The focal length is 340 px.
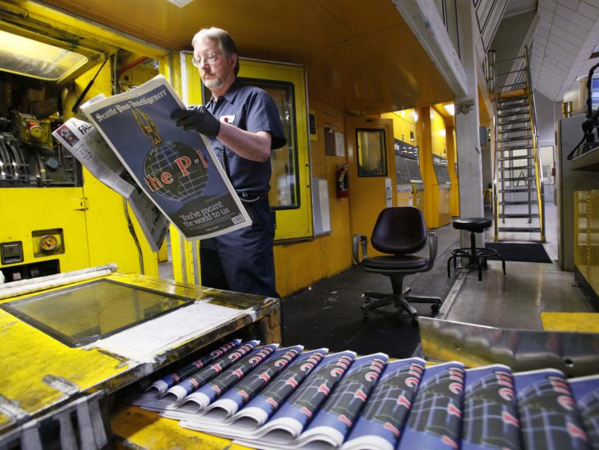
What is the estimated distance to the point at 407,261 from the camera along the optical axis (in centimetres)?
283

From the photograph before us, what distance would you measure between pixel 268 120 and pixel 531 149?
24.4 feet

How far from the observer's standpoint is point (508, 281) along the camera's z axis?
136 inches

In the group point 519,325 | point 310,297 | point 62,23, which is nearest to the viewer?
point 62,23

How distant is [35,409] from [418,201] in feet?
22.9

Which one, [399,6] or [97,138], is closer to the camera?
[97,138]

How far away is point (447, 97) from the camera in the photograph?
4.47 m

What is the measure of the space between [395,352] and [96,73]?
2.94m

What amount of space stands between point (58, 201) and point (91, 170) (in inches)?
50.9

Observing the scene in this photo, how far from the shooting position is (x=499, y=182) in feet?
21.9

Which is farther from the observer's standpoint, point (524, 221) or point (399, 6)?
point (524, 221)

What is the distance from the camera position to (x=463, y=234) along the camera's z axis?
15.1ft

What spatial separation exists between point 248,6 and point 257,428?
2.21 metres

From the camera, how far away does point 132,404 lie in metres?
0.68

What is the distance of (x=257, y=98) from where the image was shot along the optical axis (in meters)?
1.44

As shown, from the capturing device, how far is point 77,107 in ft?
8.06

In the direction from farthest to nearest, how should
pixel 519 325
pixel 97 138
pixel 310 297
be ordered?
1. pixel 310 297
2. pixel 519 325
3. pixel 97 138

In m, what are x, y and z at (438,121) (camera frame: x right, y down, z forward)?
(3.86, -2.88, 9.26)

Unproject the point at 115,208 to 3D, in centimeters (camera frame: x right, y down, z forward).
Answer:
(-138, -13, 255)

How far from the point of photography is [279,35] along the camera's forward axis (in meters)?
2.43

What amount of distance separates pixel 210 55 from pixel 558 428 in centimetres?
157

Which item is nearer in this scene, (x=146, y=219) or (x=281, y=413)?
(x=281, y=413)

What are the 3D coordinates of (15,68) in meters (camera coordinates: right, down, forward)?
(-1.86, -1.02, 2.24)
